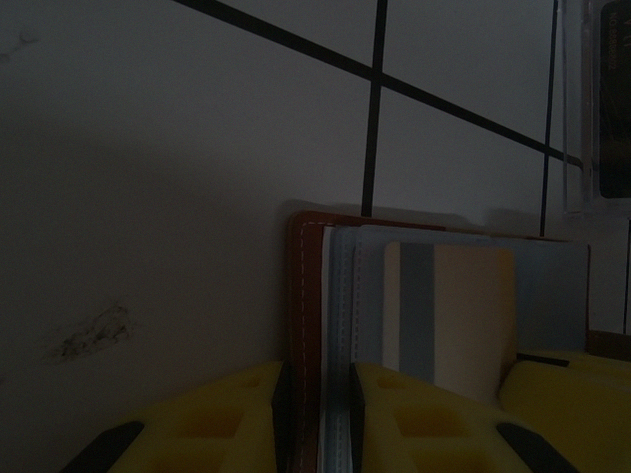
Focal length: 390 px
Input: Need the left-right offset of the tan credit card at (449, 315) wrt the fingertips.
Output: 37 mm right.
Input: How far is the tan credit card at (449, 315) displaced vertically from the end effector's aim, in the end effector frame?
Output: 4 mm up.
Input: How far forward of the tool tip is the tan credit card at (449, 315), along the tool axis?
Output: 21 mm.
